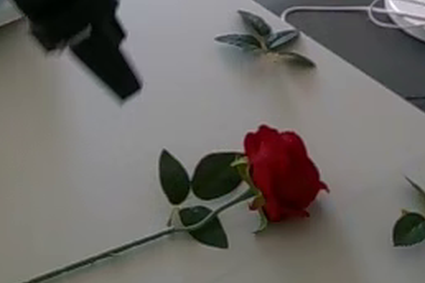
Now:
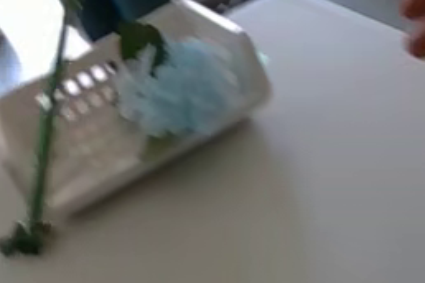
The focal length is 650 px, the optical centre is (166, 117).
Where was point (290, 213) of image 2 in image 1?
[52, 115]
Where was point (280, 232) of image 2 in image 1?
[40, 133]
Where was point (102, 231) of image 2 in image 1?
out of view
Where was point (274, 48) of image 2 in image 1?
out of view
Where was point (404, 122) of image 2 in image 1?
[170, 40]
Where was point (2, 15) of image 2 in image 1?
out of view
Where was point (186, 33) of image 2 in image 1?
out of view
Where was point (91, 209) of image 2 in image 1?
out of view
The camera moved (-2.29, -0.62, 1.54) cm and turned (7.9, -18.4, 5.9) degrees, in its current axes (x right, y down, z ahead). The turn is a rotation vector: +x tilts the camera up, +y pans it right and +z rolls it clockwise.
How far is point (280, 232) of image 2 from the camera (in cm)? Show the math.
In image 1: (40, 133)
Lens distortion: small
Corrected for the turn = (40, 133) rotated by (-7.9, 18.4, -5.9) degrees = (257, 226)
Parallax in x = 257 - 280 = -23 px
Pixels from centre = 257 - 166 = 91 px
Depth = (focal length * move right - pixels from centre * move ahead) / parallax = (650 * (-2.29) - 91 * 1.54) / (-23) = (-1488.5 - 140.14) / (-23) = -1628.64 / (-23) = 70.8 cm
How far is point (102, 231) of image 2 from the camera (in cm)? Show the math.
In image 1: out of view, so can't triangulate
Estimated depth ≈ 83.0 cm
